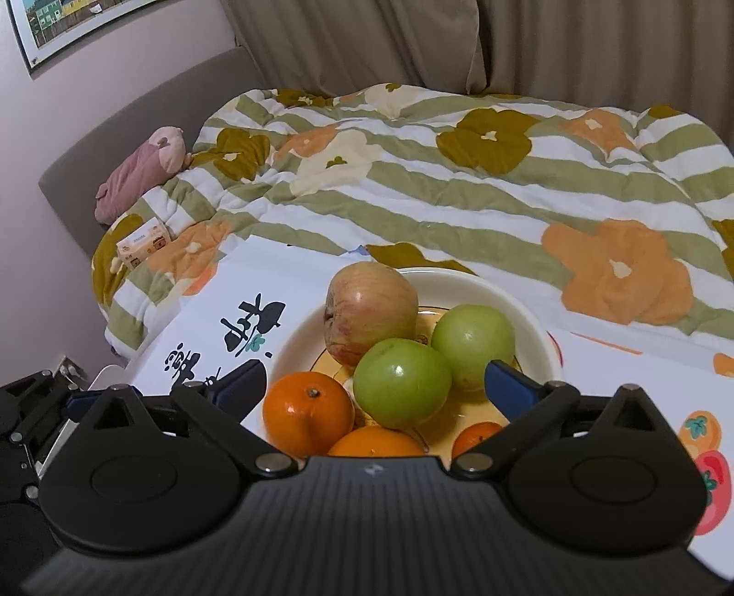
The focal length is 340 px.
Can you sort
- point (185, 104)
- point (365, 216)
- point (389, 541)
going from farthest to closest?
point (185, 104)
point (365, 216)
point (389, 541)

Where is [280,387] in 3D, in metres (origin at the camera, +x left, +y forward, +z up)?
(0.058, 0.203, -0.065)

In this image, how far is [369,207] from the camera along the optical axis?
2.392 feet

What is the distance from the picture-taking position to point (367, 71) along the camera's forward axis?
1.20 metres

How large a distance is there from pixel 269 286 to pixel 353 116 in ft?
3.21

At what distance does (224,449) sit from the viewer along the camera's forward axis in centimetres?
6.1

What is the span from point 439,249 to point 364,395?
1.511 ft

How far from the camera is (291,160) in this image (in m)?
0.95

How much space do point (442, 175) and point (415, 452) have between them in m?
0.67

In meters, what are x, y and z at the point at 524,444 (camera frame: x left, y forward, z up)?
(-0.033, 0.062, -0.035)

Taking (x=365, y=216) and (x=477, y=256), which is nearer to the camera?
(x=477, y=256)

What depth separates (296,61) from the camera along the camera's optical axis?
1299mm

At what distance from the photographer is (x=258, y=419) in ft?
0.82

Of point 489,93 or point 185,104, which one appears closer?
point 489,93

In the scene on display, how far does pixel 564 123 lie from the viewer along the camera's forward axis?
761 millimetres

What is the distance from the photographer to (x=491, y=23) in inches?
30.87

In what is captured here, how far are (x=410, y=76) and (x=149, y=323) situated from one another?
1.19 metres

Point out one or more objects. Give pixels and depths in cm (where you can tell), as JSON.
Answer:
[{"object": "orange", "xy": [309, 415], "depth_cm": 18.9}, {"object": "cream plate", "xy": [527, 317], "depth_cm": 21.5}, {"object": "reddish apple", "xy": [372, 314], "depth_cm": 20.7}, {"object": "small tangerine", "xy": [476, 435]}, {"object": "small printed box", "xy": [142, 243], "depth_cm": 77.1}, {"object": "pink plush toy", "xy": [142, 173], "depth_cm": 87.7}]
